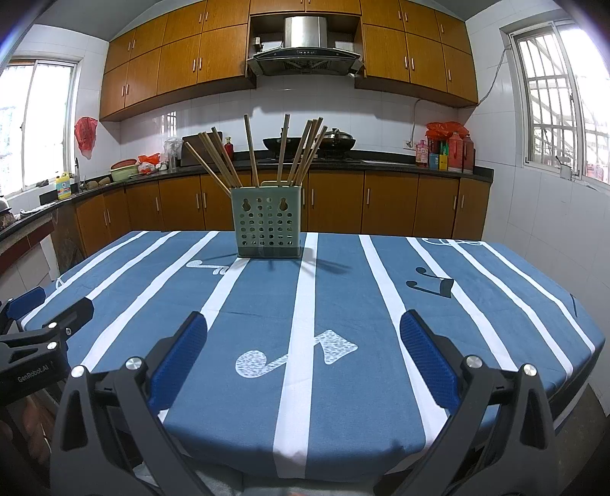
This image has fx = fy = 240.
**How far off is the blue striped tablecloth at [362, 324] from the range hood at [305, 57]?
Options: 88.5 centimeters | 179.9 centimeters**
179.9 centimeters

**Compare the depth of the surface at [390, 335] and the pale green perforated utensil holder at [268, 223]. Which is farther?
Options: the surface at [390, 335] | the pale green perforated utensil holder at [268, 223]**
the pale green perforated utensil holder at [268, 223]

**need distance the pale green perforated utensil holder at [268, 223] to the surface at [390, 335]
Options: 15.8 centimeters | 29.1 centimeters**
29.1 centimeters

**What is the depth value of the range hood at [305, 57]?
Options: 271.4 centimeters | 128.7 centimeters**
128.7 centimeters

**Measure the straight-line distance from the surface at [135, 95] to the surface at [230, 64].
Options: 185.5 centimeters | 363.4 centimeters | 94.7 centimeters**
94.7 centimeters

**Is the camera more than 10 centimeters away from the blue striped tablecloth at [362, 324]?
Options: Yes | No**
Yes

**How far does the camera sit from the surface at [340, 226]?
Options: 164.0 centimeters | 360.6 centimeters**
164.0 centimeters

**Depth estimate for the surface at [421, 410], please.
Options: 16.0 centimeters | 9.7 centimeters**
16.0 centimeters

